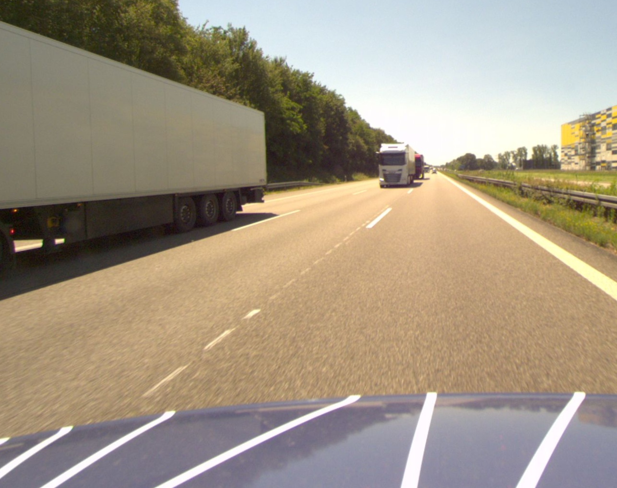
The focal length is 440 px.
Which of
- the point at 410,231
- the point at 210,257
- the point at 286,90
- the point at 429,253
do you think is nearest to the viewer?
the point at 429,253

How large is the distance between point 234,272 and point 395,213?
9.02 meters

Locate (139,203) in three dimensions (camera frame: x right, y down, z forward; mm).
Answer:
(-3559, -991, 11286)

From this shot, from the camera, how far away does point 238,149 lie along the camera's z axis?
51.9ft

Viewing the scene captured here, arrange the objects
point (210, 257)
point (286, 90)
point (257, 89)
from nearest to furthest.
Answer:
point (210, 257), point (257, 89), point (286, 90)

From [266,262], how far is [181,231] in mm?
4838

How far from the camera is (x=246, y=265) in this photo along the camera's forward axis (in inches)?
346

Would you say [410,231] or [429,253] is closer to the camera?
[429,253]

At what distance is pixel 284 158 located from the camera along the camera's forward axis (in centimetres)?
5130

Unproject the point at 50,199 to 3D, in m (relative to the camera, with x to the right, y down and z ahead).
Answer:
(-4.18, -0.87, 9.03)

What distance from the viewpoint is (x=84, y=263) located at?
33.6 ft

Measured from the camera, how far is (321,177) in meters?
58.1

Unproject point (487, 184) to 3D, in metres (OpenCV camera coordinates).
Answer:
(13.64, -4.35, 30.98)

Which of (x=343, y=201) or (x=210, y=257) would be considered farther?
(x=343, y=201)

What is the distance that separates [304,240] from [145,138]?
14.1ft

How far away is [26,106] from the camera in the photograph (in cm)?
842

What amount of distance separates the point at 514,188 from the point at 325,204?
10.2 meters

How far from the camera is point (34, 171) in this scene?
28.5ft

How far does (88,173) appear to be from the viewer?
9771 millimetres

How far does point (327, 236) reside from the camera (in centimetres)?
1176

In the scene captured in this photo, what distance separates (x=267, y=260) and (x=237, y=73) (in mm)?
38789

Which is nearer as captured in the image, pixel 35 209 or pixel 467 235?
pixel 35 209

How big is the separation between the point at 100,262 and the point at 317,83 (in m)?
65.1
